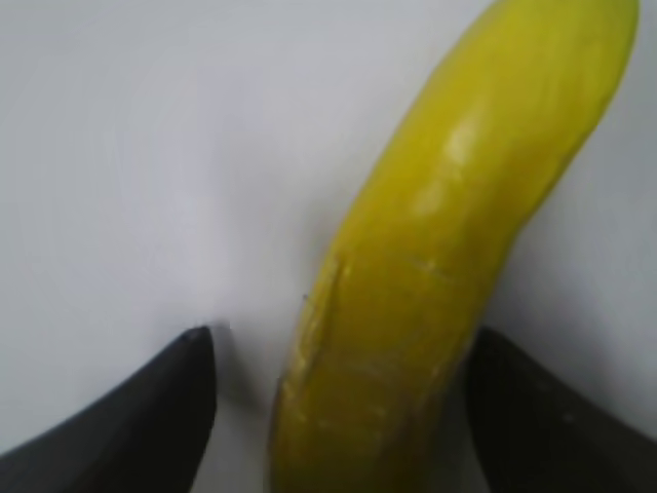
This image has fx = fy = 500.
- distance from camera to pixel (336,299), in metres? Digits only.
= 0.089
- I want to know how far pixel (473,286) is from the camera. (in metres) Digits only.
= 0.088
- Tell me whether pixel (614,287) is closer to the camera than the banana at (452,235). (yes/no)
= no
- How much further from the camera does pixel (612,334) appear to be than pixel (582,122), in metres? Digits only.
= 0.043
- How far from the camera would you say pixel (418,453) is, in metres? Digits only.
= 0.097
- How far does pixel (336,299) sit from the banana at (452,235), in metres? Digits only.
= 0.023
- distance from camera to pixel (407,431), in metres? Digits only.
= 0.093
